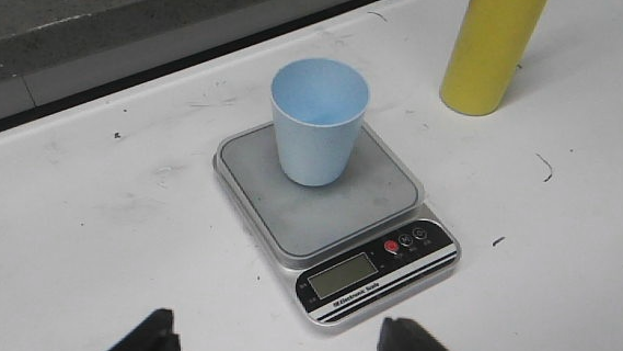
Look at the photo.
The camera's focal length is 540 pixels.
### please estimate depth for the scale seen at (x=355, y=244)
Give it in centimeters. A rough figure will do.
44

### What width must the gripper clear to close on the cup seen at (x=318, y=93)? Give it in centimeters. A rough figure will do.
7

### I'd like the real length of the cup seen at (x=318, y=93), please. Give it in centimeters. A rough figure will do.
10

